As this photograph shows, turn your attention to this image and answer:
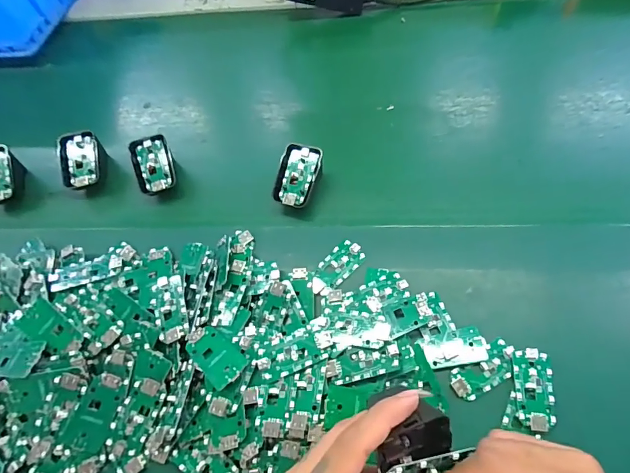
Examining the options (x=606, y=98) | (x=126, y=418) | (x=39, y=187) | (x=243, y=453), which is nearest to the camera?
(x=243, y=453)

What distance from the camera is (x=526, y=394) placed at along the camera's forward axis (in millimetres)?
321

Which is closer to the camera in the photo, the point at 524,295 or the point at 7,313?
the point at 524,295

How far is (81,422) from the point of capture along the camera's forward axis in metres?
0.36

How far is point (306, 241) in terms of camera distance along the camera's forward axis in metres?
0.43

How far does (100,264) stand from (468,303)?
0.37 meters

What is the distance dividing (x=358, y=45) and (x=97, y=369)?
571mm

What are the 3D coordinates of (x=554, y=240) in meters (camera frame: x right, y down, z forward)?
(0.264, 0.005, 0.413)

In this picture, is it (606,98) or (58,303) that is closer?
(58,303)

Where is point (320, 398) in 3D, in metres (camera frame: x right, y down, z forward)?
(0.006, 0.134, 0.329)

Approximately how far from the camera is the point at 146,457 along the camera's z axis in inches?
13.84

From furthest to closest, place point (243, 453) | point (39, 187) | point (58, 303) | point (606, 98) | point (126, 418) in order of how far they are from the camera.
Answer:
point (39, 187), point (606, 98), point (58, 303), point (126, 418), point (243, 453)

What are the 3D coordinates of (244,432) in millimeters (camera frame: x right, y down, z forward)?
(-55, 159, 331)

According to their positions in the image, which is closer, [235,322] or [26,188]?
[235,322]

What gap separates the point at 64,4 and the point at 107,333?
62.0cm

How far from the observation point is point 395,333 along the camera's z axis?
0.35 m

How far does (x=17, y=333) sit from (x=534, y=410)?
0.47 metres

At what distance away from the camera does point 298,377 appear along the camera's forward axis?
0.34m

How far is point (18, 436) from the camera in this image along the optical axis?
1.222 ft

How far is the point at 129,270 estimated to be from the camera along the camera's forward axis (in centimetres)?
42.5

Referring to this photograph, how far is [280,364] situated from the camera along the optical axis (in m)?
0.34

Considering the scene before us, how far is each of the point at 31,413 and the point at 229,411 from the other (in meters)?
0.18

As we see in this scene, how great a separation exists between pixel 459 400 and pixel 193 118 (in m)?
0.47
